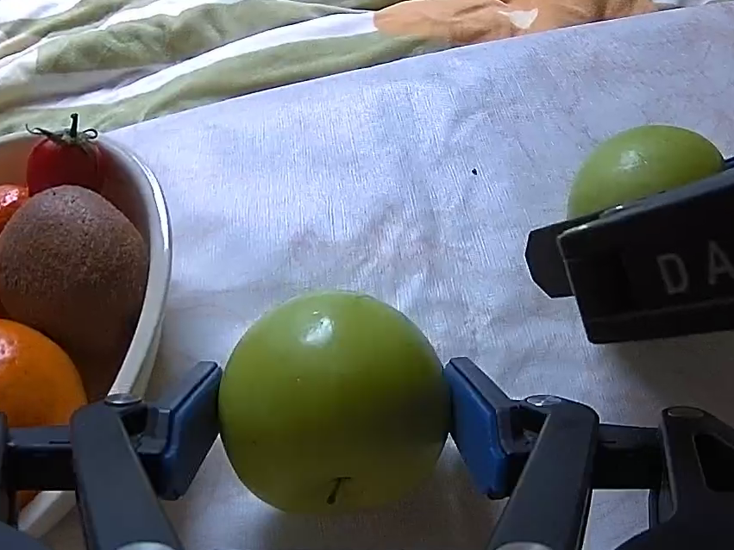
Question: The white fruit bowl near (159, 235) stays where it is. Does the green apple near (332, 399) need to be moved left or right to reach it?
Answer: Left.

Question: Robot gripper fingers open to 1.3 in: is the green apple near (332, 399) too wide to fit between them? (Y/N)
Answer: Y.

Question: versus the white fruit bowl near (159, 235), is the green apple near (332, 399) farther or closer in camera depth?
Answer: Closer.

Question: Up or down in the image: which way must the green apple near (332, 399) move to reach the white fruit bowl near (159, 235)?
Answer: Up.

